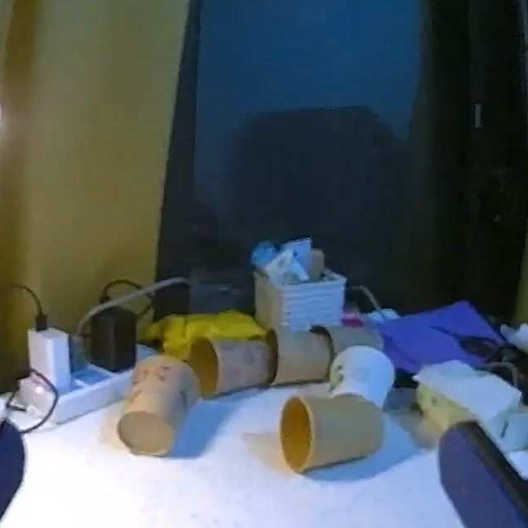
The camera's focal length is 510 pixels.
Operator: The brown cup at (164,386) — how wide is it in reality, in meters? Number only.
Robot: 0.058
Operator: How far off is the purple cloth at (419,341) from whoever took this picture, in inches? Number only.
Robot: 25.9
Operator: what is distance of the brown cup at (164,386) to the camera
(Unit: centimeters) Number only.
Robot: 46.8
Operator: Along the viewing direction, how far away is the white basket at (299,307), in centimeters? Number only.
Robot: 64.0
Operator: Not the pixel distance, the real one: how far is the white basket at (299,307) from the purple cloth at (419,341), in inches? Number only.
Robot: 7.1
